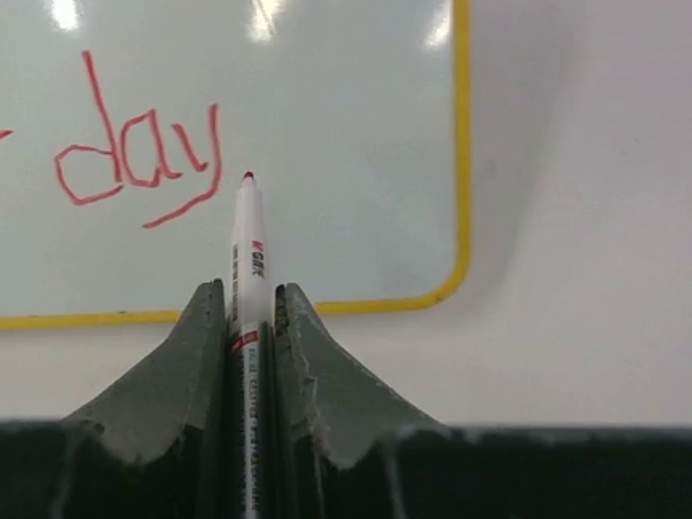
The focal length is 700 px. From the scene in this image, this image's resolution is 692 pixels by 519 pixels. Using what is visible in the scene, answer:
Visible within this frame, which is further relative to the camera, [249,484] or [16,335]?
[16,335]

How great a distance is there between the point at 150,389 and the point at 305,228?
201mm

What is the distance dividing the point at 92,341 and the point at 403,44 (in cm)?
20.1

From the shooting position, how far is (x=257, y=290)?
0.454 feet

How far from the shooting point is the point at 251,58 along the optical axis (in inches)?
10.22

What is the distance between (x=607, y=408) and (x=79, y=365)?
0.237 m

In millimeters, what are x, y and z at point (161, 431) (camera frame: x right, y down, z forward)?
(-20, 18, 73)

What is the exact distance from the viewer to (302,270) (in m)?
0.293

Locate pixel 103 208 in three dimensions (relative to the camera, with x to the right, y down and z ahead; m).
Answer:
(-0.103, -0.022, 0.282)

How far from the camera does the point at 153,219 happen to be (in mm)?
284

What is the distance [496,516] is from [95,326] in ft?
1.071

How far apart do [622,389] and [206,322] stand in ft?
0.811

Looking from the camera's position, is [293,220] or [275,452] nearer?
[275,452]

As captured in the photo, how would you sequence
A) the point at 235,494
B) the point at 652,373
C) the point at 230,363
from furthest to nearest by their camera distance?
the point at 652,373 → the point at 230,363 → the point at 235,494

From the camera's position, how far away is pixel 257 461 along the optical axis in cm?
9.6

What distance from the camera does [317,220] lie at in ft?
0.934

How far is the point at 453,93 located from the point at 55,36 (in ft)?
0.509

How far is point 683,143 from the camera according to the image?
37.9 cm

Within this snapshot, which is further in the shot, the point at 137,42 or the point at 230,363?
the point at 137,42

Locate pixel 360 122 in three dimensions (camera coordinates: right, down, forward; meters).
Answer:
(0.005, -0.053, 0.269)

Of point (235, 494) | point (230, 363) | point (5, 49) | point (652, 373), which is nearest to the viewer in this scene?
point (235, 494)

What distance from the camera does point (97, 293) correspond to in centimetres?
29.7

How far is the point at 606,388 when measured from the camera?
12.42 inches
